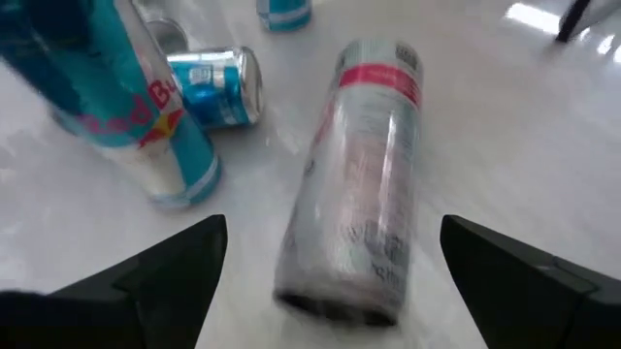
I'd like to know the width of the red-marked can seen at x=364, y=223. 4.9 cm.
